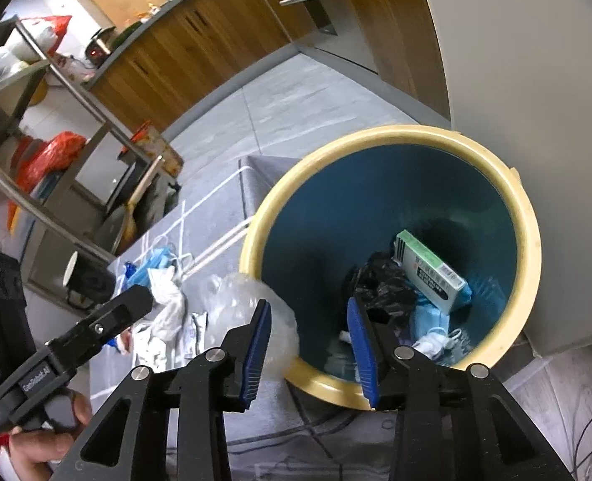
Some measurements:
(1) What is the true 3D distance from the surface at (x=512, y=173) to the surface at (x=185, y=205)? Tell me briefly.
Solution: Estimated: 47.5 cm.
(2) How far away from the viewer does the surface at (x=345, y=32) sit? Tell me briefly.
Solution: Roughly 56.9 cm.
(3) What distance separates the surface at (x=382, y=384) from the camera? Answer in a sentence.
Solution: I'd say 6.7 cm.
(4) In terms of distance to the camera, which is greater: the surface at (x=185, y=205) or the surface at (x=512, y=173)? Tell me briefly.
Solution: Probably the surface at (x=185, y=205).
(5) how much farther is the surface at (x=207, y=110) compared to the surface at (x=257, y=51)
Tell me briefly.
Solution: Just about 21.8 cm.
